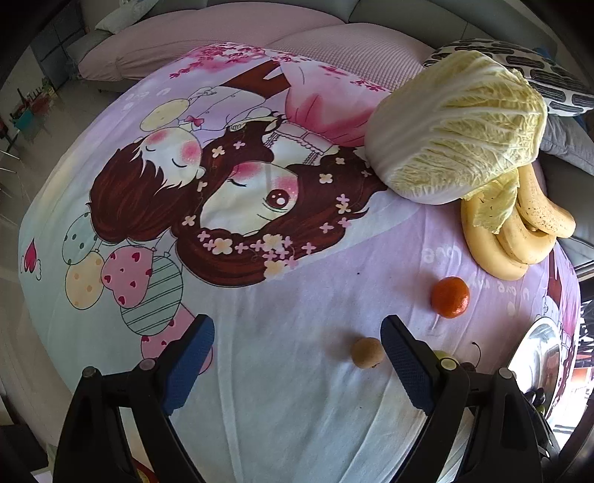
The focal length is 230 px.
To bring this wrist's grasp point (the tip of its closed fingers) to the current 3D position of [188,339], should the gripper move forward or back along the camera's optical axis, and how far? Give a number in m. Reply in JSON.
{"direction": "back", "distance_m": 0.044}

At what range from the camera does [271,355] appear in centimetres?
16.1

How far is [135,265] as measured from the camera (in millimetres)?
172

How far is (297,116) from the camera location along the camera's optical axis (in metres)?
0.228

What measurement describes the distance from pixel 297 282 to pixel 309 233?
42mm

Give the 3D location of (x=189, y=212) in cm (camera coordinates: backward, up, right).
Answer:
(-19.1, 4.0, -9.8)

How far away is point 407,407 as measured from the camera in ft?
0.501

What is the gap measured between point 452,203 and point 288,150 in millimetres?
192

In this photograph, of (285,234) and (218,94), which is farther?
(218,94)

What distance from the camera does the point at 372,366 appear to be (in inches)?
6.03

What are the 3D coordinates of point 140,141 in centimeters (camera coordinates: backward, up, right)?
(-19.6, 13.4, -18.3)

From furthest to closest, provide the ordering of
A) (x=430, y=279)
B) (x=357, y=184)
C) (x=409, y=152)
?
(x=357, y=184) → (x=430, y=279) → (x=409, y=152)

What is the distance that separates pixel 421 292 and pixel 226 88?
1.087 ft

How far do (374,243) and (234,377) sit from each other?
0.161m

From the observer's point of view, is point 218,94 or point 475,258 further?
point 218,94

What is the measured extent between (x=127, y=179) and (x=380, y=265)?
0.272 meters

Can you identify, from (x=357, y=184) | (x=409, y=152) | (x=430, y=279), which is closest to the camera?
(x=409, y=152)

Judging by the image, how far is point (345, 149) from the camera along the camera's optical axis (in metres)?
0.223

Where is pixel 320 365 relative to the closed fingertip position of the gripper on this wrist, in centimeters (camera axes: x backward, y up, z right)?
(-3.1, -5.0, 1.9)

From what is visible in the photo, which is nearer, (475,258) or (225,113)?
(475,258)

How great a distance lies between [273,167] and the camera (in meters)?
0.204

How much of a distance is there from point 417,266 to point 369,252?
0.050 meters

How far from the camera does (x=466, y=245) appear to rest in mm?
199

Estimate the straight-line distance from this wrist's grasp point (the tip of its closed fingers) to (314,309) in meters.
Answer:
0.046

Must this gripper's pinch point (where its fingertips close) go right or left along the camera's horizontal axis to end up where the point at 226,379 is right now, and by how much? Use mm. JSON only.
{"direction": "left", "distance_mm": 54}

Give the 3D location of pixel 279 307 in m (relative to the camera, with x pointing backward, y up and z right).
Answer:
(-0.172, -0.040, -0.013)

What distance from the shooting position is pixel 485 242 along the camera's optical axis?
0.568 feet
